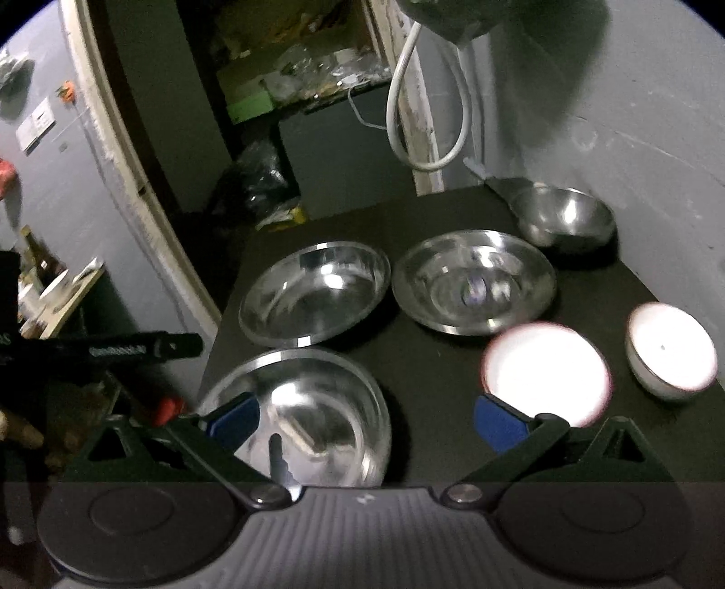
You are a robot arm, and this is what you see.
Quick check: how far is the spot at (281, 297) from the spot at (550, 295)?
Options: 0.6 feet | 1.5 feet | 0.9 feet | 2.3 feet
0.9 feet
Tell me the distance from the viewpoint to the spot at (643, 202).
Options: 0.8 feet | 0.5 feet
0.8 feet
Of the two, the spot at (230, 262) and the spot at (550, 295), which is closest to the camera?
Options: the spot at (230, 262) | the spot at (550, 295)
the spot at (550, 295)
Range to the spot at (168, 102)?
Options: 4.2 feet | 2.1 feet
4.2 feet
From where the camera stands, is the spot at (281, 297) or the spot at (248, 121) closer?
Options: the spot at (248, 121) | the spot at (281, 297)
the spot at (281, 297)
